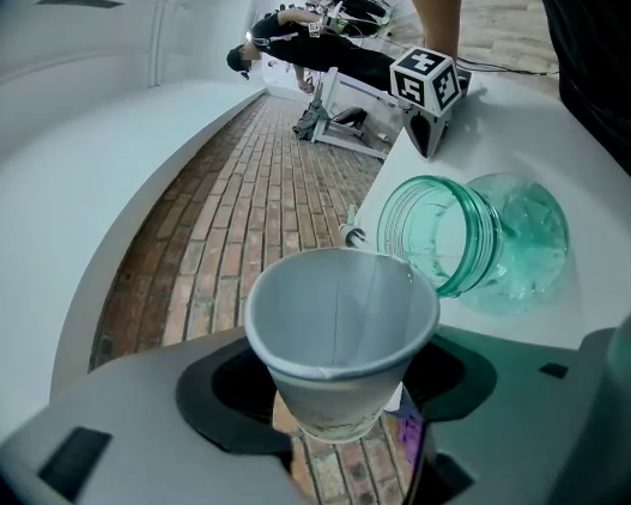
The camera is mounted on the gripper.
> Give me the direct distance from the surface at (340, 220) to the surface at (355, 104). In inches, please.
109.9 in.
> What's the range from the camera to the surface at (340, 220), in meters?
0.760 m.
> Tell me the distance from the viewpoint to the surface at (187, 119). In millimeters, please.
762 mm.
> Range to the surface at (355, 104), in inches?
91.3 in.
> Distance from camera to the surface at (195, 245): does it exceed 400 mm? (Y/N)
Y.
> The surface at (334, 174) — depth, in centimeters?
105.1 cm.
